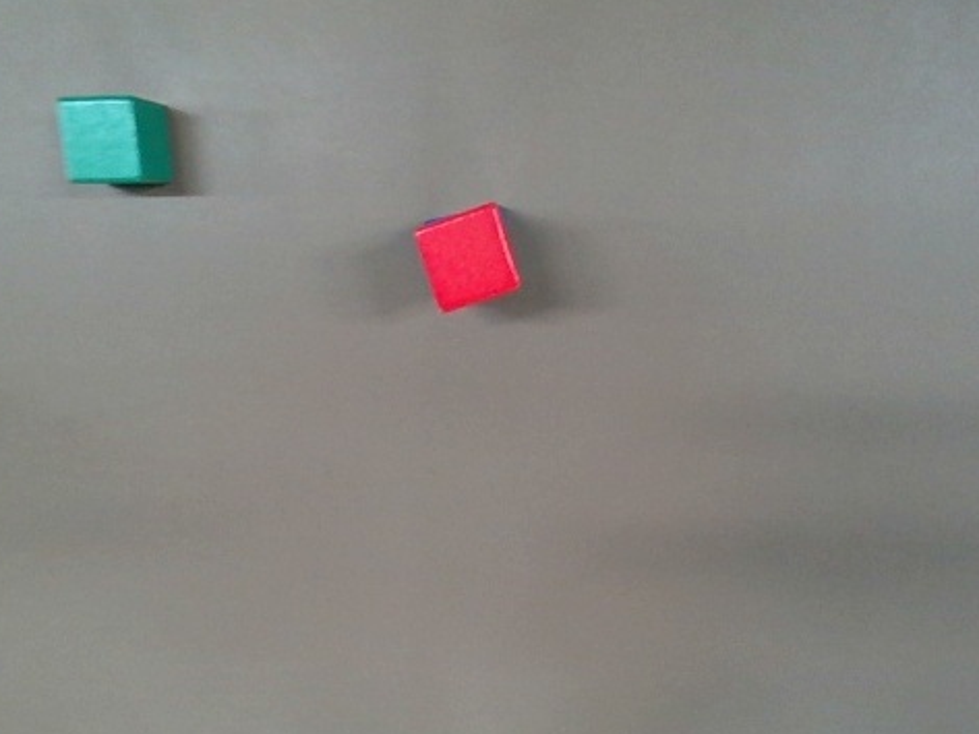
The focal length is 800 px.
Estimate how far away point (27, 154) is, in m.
0.551
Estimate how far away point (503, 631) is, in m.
0.636
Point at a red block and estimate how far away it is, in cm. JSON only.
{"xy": [466, 257], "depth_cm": 48.5}
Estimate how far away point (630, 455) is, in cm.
58.1
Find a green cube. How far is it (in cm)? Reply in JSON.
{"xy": [112, 139], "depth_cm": 49.6}
